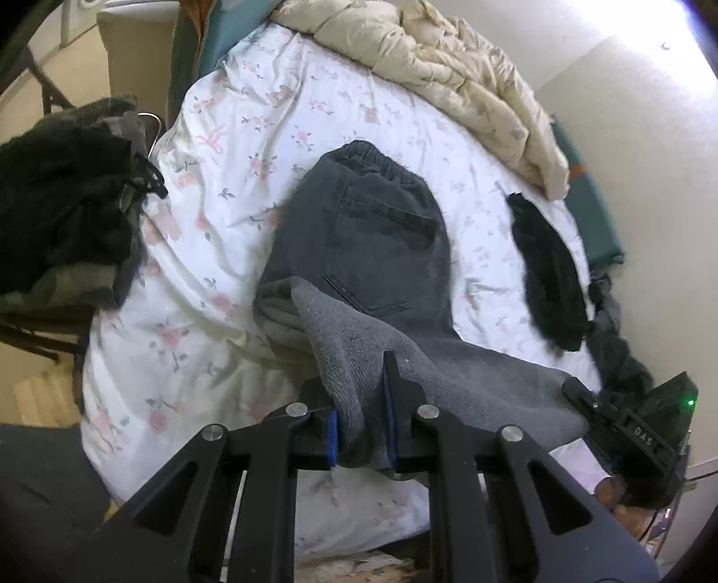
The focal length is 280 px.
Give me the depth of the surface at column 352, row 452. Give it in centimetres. 9.0
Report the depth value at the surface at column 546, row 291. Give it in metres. 0.536
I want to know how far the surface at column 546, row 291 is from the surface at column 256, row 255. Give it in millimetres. 600
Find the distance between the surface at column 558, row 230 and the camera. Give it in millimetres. 833
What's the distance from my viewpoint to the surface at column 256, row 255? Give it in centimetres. 30.1
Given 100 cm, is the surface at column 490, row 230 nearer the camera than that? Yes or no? yes
